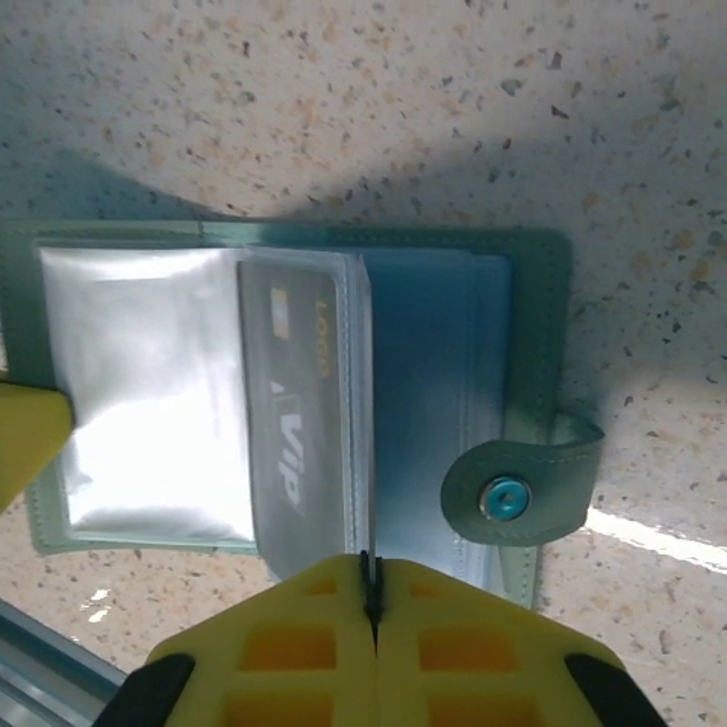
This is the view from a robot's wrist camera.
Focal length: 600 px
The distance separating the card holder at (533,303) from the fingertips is 0.074 metres.
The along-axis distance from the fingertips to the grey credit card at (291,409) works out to 0.059 metres.
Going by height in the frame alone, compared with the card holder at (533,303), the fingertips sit lower.
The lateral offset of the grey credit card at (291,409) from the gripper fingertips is 0.021 metres to the left.
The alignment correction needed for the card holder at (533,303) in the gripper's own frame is 0.036 metres to the right and 0.026 metres up.
